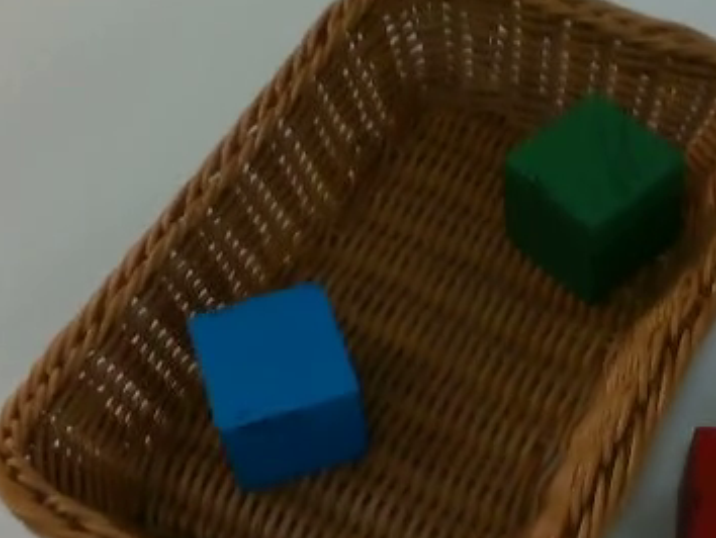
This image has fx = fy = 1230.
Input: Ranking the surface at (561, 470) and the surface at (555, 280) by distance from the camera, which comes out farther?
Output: surface at (555, 280)
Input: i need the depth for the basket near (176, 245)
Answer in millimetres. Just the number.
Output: 454
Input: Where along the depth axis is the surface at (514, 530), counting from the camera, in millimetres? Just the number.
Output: 430
